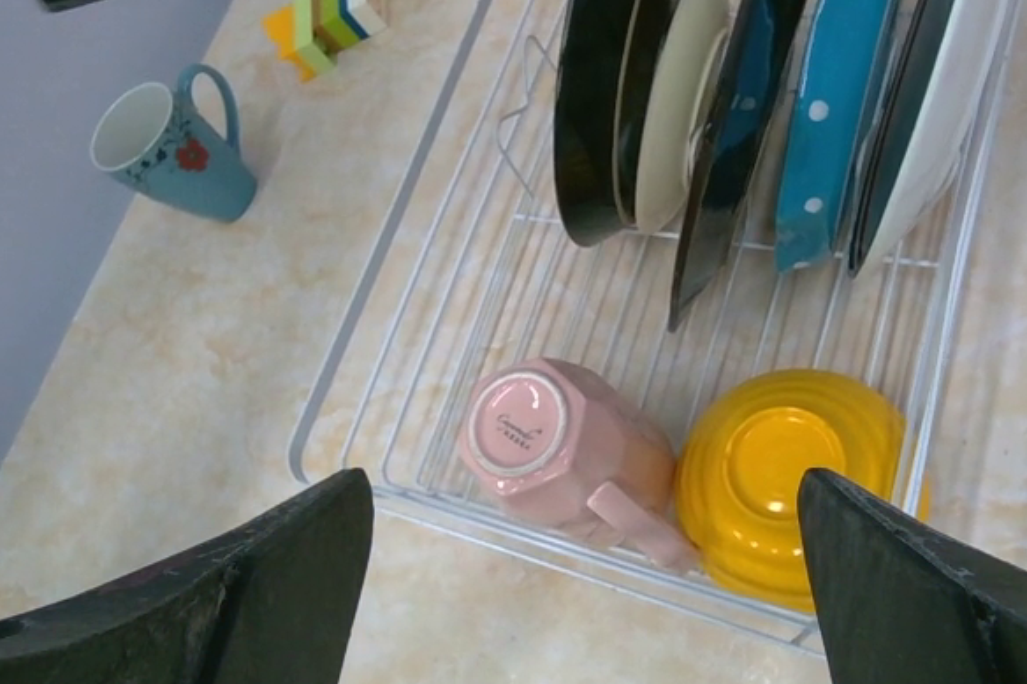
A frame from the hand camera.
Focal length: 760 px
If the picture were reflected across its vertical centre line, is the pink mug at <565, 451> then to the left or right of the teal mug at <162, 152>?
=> left
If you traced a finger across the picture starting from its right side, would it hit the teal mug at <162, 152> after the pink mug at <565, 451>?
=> yes
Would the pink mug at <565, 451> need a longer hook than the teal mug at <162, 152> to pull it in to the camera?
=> no
